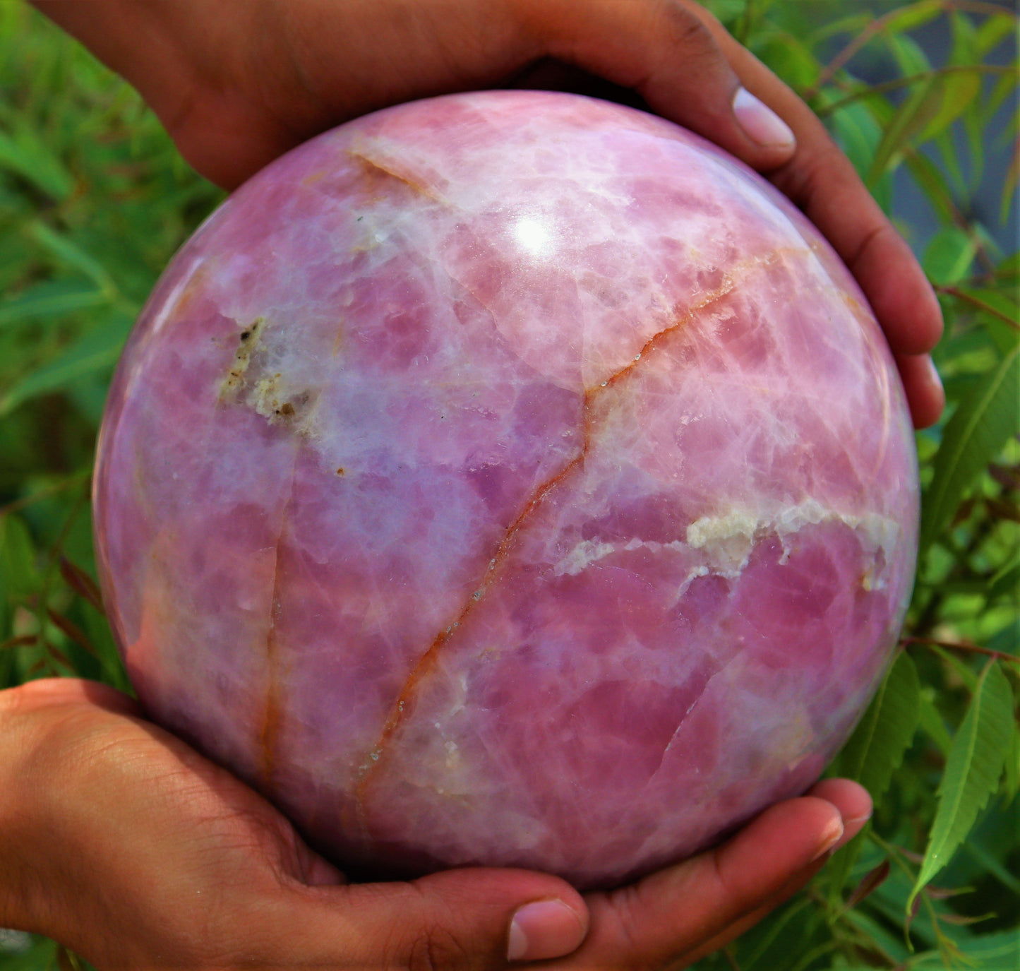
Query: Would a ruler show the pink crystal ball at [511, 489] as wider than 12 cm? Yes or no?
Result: yes
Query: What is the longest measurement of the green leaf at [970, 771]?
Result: around 5.7 cm
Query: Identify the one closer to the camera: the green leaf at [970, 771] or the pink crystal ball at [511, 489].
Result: the pink crystal ball
